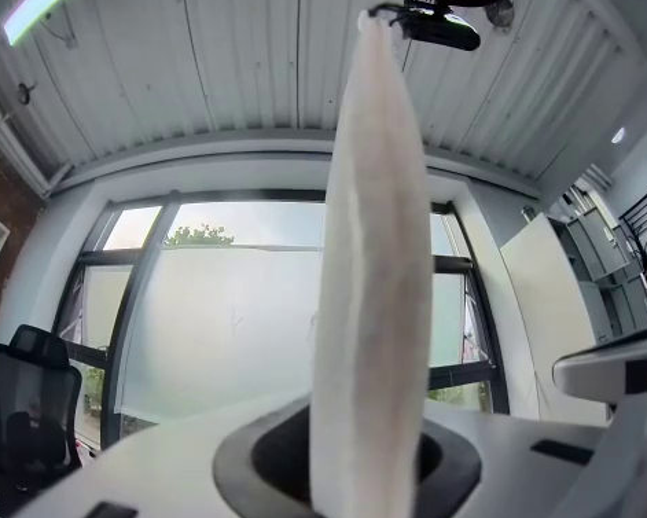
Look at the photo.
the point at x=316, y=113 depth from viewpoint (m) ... 1.46
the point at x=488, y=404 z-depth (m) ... 0.94
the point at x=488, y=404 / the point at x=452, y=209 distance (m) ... 1.63
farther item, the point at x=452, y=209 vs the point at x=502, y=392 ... point at x=452, y=209
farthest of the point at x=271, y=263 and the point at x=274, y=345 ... point at x=271, y=263
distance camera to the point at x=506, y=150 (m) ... 1.48
